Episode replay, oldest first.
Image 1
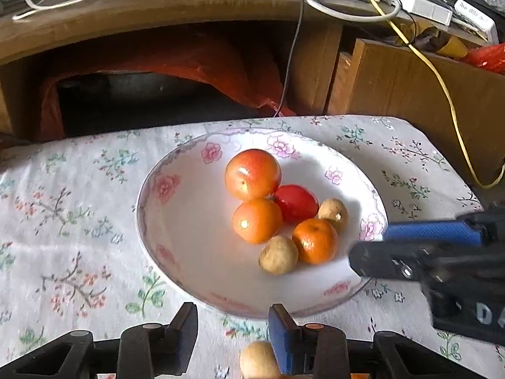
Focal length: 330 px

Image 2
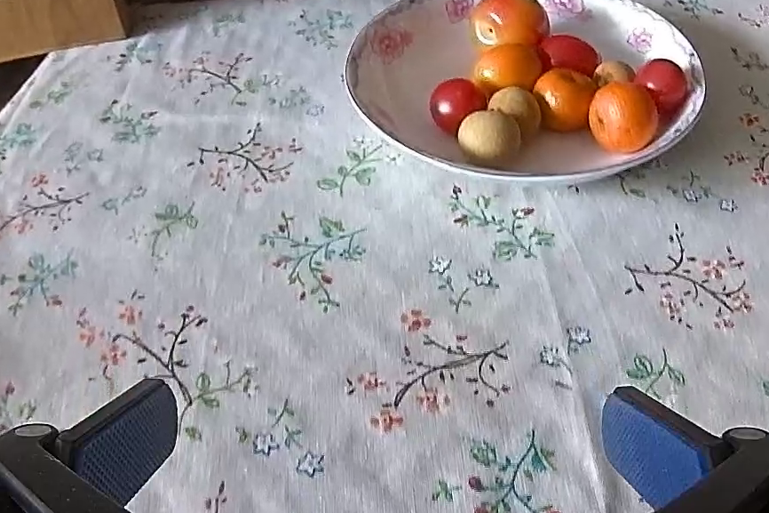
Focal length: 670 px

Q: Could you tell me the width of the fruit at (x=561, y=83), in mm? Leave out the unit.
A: 26
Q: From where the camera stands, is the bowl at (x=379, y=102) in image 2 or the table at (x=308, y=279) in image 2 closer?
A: table
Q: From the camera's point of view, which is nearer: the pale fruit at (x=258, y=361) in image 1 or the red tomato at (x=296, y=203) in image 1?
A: pale fruit
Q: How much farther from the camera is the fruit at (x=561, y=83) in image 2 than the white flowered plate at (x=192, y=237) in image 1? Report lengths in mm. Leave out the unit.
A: 64
